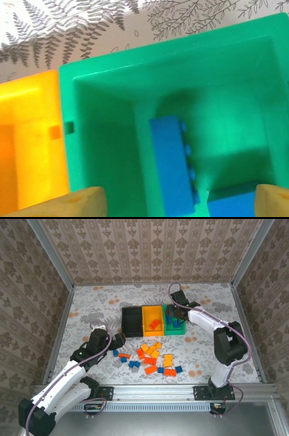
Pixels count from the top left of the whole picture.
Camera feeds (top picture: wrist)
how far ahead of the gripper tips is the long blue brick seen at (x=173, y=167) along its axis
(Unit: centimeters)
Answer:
5.9 cm or so.
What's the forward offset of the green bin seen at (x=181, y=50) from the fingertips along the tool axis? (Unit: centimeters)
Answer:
About 4.7 cm along the axis.
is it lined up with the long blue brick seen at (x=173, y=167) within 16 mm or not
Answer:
no
